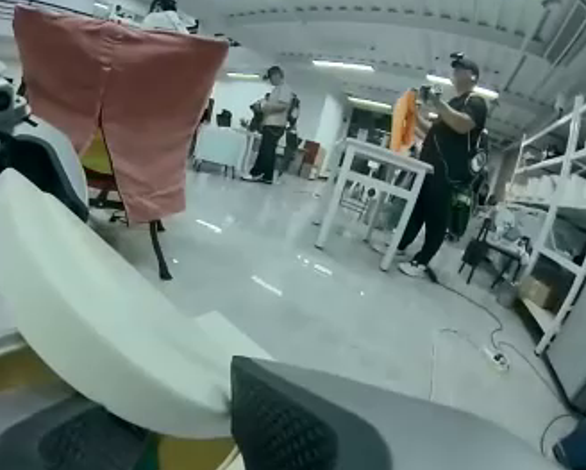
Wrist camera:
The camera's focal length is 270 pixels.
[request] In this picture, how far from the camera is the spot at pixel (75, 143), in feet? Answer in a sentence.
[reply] From the viewpoint of this photo, the spot at pixel (75, 143) is 1.9 ft away.
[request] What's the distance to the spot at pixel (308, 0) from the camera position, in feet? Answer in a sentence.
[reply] The spot at pixel (308, 0) has a depth from the camera of 11.6 ft.
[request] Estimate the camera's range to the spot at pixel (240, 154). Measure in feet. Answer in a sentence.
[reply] From the viewpoint of this photo, the spot at pixel (240, 154) is 12.2 ft away.
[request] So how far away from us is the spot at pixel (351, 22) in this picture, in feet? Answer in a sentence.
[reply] Along the camera's viewing axis, the spot at pixel (351, 22) is 11.9 ft out.
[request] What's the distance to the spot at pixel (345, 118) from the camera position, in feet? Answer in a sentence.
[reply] Seen from the camera, the spot at pixel (345, 118) lies at a depth of 19.1 ft.
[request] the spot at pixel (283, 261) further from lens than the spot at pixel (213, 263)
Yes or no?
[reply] Yes.
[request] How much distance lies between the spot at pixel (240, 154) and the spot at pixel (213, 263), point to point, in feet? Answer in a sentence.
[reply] Between the spot at pixel (240, 154) and the spot at pixel (213, 263), the distance is 9.1 ft.
